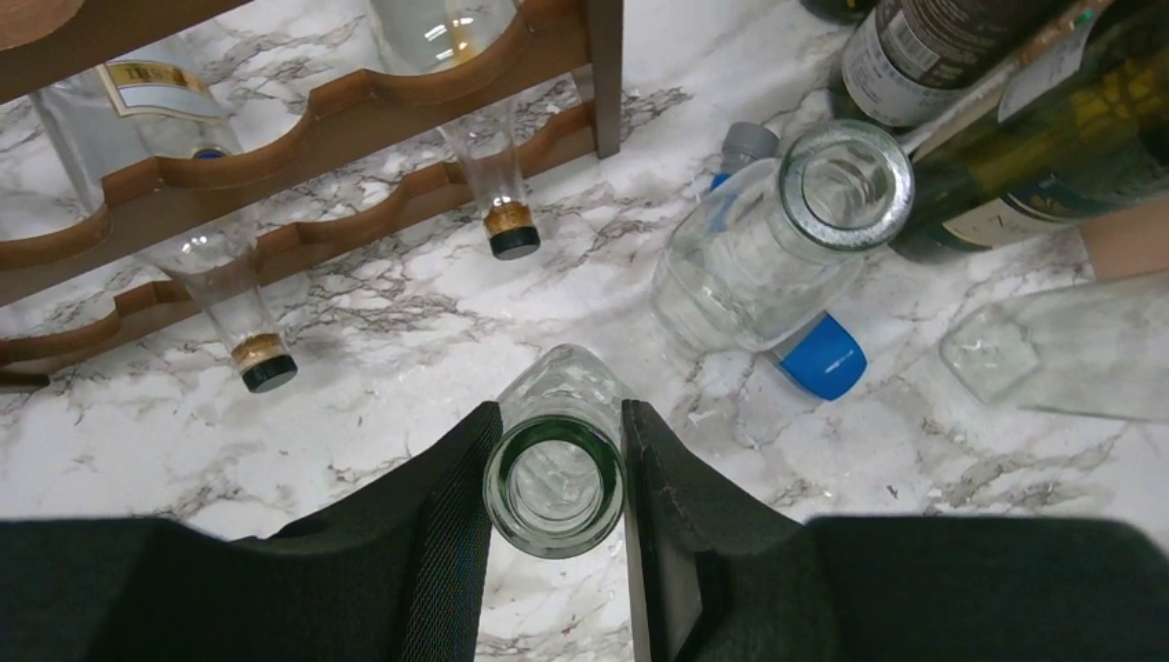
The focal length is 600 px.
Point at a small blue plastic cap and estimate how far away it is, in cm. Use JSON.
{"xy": [826, 364], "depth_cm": 35.6}
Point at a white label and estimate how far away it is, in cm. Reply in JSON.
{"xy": [899, 102], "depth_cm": 32.3}
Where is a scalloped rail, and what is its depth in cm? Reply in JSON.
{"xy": [432, 192], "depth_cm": 35.7}
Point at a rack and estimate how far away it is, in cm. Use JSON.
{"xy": [371, 109], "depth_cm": 25.0}
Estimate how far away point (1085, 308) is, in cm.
33.0
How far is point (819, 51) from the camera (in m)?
0.39
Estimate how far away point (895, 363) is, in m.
0.38
